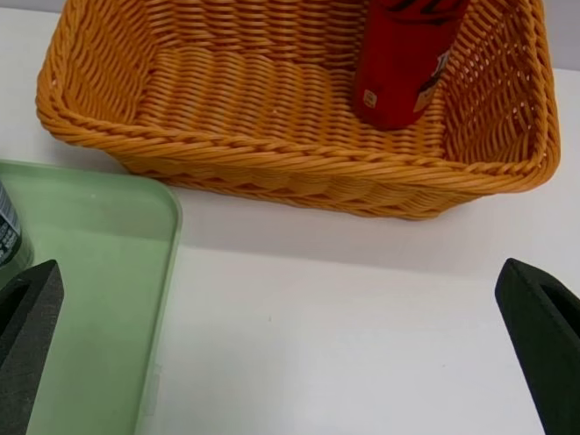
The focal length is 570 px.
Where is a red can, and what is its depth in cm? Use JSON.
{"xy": [417, 10], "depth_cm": 31.8}
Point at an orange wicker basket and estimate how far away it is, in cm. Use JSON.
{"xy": [194, 82], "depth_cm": 43.1}
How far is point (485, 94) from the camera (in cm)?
37.8
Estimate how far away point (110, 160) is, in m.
0.411
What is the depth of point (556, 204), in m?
0.404
